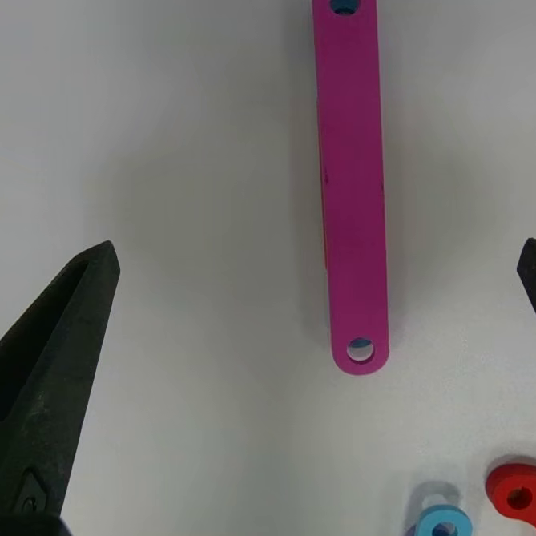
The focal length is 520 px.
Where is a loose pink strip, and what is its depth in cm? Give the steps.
Pixel: (352, 185)
Endpoints: (322, 184), (383, 182)
Span in the image = sqrt((383 - 322)^2 + (184 - 182)^2) = 61 px
Physical span: about 2.0 cm
Distance from the camera = focal length * physical span / span in the image = 520 * 2.0 / 61 = 17.0 cm
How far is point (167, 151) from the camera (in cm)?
18.3
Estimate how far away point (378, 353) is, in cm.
17.9
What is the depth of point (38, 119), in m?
0.183
